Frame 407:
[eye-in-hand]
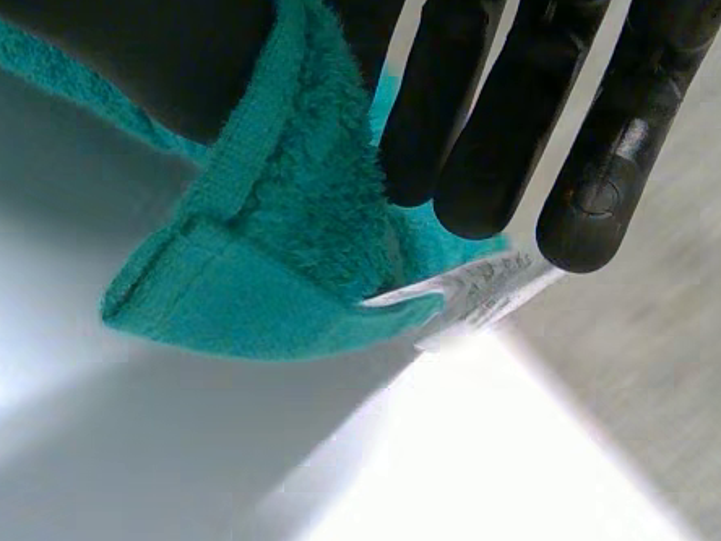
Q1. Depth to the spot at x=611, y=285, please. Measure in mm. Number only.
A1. 540

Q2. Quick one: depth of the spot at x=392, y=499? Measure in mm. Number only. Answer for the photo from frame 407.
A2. 337

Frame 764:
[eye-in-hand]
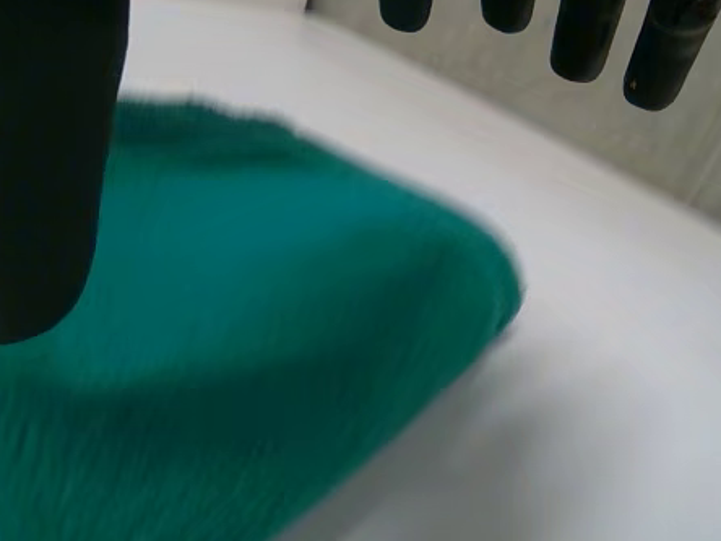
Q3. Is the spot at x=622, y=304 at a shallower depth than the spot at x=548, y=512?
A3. No

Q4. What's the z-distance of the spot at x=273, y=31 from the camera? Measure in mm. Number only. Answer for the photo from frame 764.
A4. 721

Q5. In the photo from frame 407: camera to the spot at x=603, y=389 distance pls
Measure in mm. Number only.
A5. 559

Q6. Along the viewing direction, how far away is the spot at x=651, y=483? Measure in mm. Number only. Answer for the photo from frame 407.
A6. 556

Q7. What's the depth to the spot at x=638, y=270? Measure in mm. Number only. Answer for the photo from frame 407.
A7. 529

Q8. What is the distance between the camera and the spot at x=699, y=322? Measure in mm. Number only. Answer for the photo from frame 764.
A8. 386

